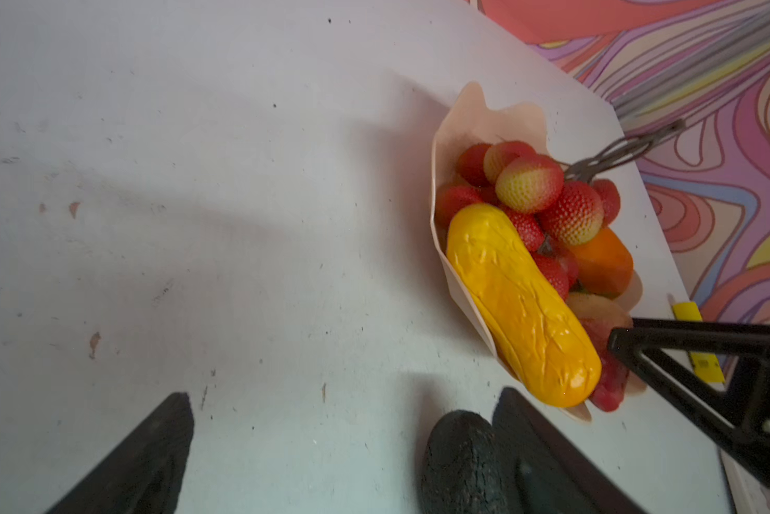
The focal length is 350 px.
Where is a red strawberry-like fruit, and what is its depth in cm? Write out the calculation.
Pixel: (570, 221)
Edges: (557, 199), (596, 233)
Apparent span = sqrt((596 - 557)^2 + (233 - 199)^2) = 52 px
Actual span ≈ 3.1 cm
Distance = focal length * actual span / apparent span = 350 * 3.1 / 52 = 20.9 cm
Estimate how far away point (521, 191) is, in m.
0.22
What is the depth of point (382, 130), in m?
0.32
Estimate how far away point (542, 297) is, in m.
0.20
